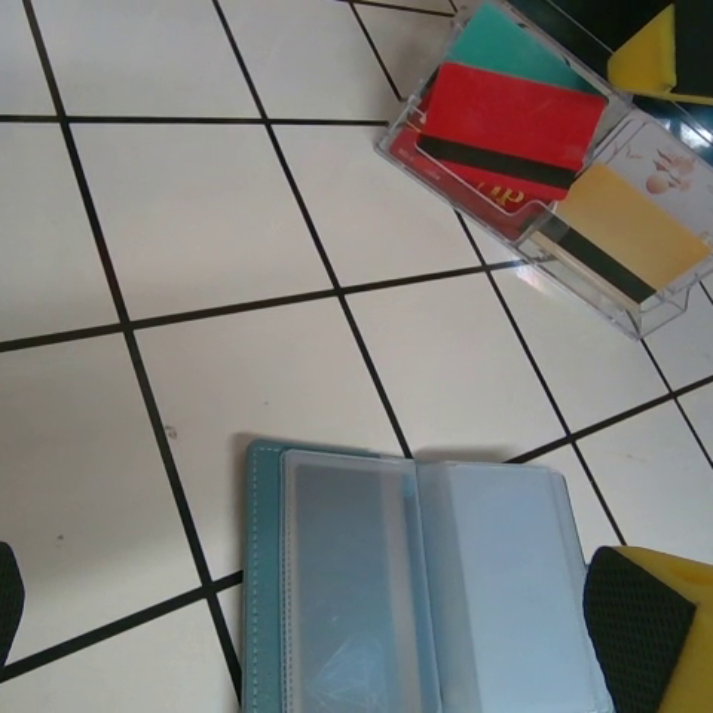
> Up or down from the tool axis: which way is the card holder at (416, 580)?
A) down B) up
A
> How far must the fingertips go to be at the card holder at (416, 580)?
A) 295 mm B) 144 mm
B
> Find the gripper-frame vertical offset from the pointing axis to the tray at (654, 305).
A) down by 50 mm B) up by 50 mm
A
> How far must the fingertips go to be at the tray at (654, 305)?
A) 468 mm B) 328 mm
B
